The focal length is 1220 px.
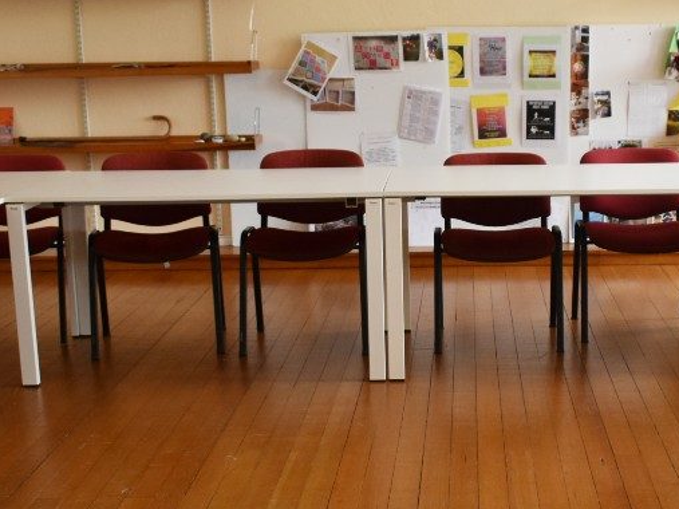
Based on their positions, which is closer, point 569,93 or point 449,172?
point 449,172

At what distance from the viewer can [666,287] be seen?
269 inches

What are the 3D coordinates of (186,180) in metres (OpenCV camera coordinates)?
(-0.69, -0.34, 5.72)

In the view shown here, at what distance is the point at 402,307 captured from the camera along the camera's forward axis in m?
5.19

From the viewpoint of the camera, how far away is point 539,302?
6547 mm

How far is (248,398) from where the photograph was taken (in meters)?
5.08

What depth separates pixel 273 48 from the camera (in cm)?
747

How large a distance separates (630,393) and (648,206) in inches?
56.3

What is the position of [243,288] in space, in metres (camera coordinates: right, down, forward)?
(-0.45, 0.16, 5.82)

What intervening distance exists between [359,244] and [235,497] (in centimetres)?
204

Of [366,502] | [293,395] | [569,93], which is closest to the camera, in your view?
[366,502]

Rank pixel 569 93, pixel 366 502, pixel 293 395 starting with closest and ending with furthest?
1. pixel 366 502
2. pixel 293 395
3. pixel 569 93

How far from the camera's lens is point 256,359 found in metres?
5.64

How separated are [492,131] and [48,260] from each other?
2.84m

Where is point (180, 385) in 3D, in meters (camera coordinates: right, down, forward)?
(-0.68, 0.56, 5.32)

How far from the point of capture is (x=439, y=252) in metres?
5.56

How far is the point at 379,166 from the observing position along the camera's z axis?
641cm

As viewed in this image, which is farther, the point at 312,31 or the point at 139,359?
the point at 312,31

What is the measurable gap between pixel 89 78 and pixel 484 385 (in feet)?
12.0

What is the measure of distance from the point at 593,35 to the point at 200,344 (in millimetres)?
3085

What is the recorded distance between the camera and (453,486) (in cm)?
401

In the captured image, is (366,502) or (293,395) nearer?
(366,502)

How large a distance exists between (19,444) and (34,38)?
3651mm
